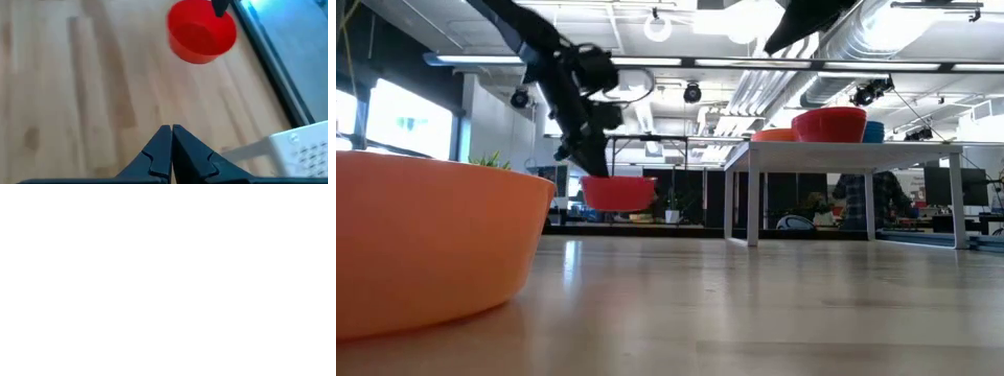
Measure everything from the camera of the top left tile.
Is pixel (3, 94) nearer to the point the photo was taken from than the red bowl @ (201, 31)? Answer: yes
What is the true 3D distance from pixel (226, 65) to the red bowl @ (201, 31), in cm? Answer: I'd say 11.3cm.
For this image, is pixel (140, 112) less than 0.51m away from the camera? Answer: yes
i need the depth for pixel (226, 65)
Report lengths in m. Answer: That's 0.469m.
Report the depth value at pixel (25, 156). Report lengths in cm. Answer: The depth is 26.5cm.
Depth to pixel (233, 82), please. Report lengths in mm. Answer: Close to 454mm.
